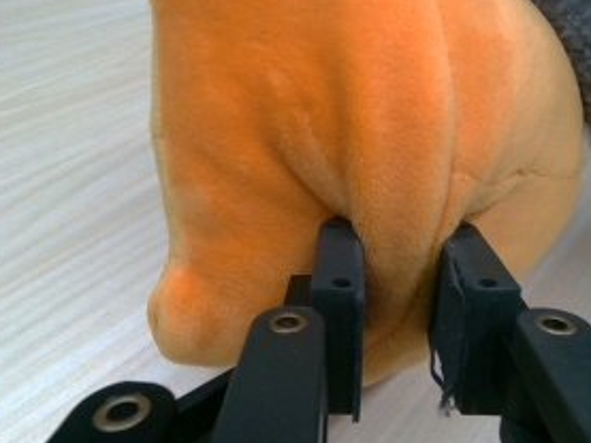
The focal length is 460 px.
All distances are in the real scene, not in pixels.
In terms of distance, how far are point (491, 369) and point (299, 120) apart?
0.056 metres

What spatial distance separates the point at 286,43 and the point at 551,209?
7.6cm

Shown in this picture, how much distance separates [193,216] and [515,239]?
77 millimetres

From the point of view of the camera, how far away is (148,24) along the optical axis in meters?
0.312

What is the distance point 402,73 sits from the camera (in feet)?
0.269

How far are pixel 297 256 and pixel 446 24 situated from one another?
0.054 meters

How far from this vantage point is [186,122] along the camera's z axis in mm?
93

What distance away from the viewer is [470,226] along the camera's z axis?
9.3 centimetres

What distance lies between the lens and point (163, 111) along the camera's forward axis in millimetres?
95

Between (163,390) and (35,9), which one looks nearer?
(163,390)

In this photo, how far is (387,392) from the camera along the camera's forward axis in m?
0.153

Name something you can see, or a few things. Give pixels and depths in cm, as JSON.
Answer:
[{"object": "orange plush", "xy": [329, 113], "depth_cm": 9.6}]

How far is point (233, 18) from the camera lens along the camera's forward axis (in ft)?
0.280

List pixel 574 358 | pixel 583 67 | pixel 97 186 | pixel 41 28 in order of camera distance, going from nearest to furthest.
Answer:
pixel 574 358, pixel 583 67, pixel 97 186, pixel 41 28

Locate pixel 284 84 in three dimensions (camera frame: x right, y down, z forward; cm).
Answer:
(-0.2, -2.5, 8.6)

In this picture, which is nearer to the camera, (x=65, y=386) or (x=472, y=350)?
(x=472, y=350)

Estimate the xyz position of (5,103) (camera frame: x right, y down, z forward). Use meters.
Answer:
(-0.144, -0.059, 0.252)

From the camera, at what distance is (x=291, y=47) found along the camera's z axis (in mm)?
84
